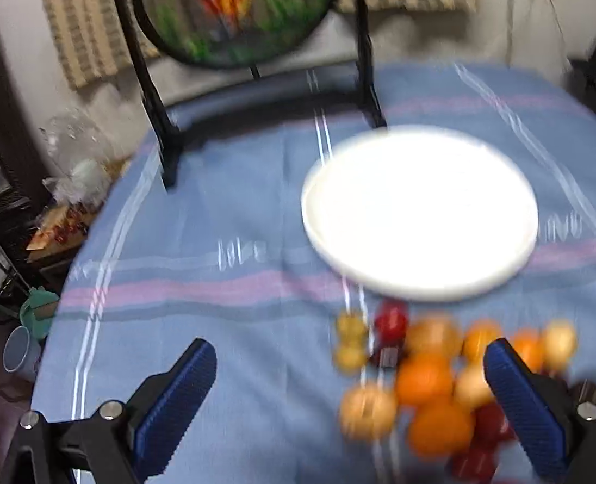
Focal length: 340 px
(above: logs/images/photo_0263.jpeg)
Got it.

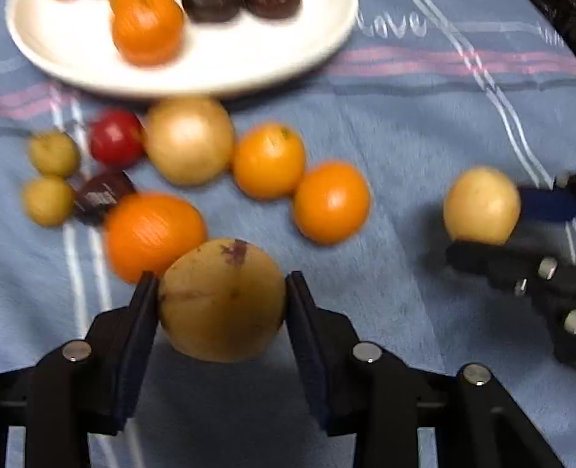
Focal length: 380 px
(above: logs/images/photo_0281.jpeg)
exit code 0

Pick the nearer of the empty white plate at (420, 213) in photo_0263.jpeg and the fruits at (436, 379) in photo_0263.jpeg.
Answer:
fruits
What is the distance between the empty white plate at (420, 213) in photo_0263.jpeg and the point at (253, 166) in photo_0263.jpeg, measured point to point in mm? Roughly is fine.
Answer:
249
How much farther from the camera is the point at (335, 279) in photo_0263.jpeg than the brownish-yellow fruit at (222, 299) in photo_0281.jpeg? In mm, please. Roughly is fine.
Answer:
218
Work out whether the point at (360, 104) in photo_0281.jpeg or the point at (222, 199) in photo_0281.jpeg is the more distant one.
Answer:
point at (360, 104) in photo_0281.jpeg
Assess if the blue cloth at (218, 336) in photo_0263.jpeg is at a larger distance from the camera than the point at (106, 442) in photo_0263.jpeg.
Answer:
Yes
